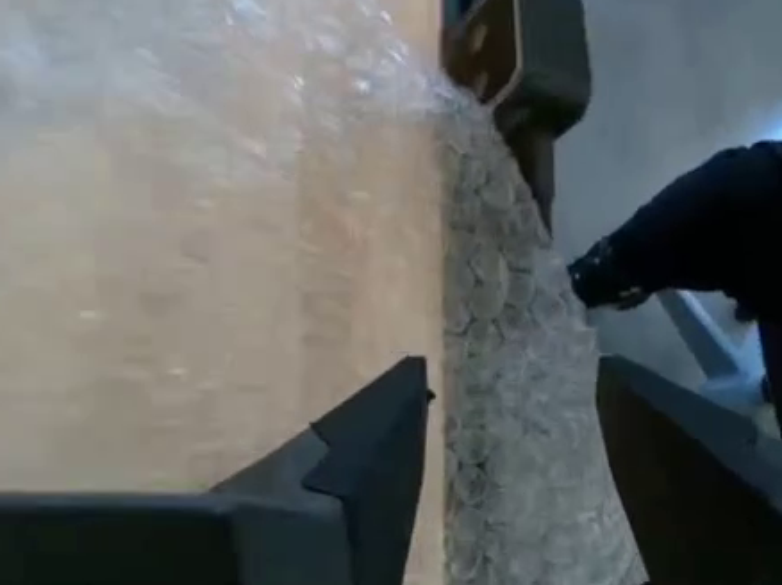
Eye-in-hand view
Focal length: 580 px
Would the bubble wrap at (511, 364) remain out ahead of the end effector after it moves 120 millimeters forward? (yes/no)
no

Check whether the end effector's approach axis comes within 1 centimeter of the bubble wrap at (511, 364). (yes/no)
no

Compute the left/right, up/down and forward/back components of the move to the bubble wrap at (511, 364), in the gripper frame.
11 millimeters right, 28 millimeters down, 59 millimeters forward

